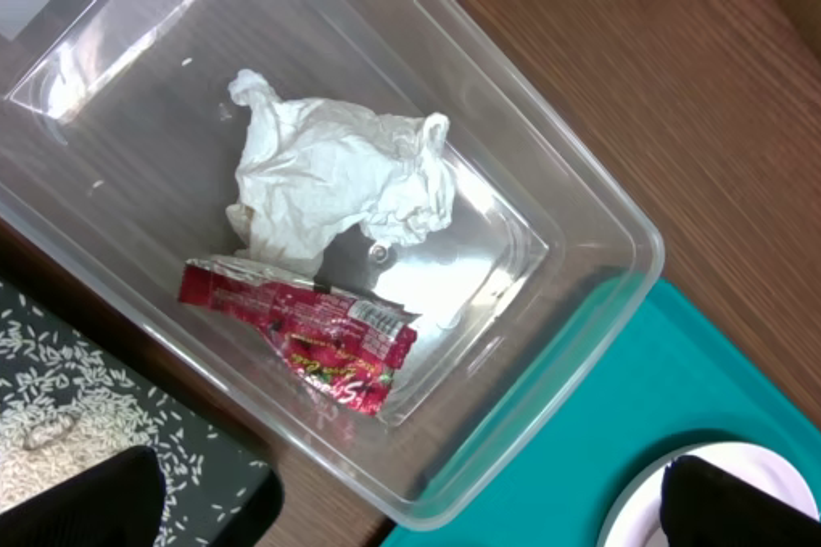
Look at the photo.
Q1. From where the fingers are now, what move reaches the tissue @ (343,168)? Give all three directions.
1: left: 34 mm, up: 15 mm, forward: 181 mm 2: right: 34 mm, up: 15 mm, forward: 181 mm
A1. 1

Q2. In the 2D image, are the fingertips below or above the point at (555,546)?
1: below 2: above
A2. 2

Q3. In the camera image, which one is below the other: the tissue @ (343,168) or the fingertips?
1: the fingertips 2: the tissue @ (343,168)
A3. 1

